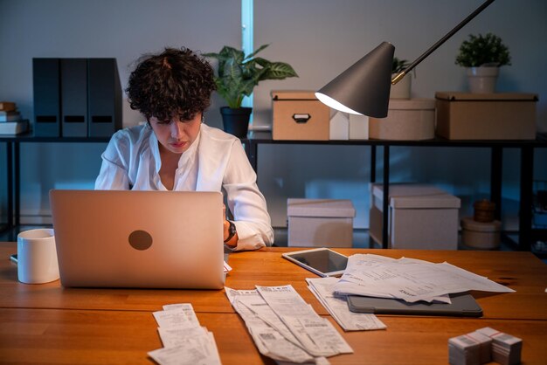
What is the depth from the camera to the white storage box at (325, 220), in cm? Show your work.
Edge pixels: (287, 223), (353, 223)
True size across the line of sight ≈ 32.7 cm
Apparent size = 353 − 287 = 66 px
Focal length ≈ 700 px
Distance from the camera = focal length × true size / apparent size = 700 × 32.7 / 66 = 346.8 cm
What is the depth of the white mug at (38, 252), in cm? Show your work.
Edge pixels: (38, 228), (38, 284)
True size across the line of sight ≈ 13.7 cm
Apparent size = 284 − 228 = 56 px
Distance from the camera = focal length × true size / apparent size = 700 × 13.7 / 56 = 171.2 cm
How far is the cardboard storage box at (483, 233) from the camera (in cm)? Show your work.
Edge pixels: (461, 233), (500, 233)
True size across the line of sight ≈ 21.0 cm
Apparent size = 500 − 461 = 39 px
Distance from the camera = focal length × true size / apparent size = 700 × 21.0 / 39 = 376.9 cm
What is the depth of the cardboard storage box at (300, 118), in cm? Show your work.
Edge pixels: (271, 115), (330, 115)
True size across the line of sight ≈ 28.7 cm
Apparent size = 330 − 271 = 59 px
Distance from the camera = focal length × true size / apparent size = 700 × 28.7 / 59 = 340.5 cm
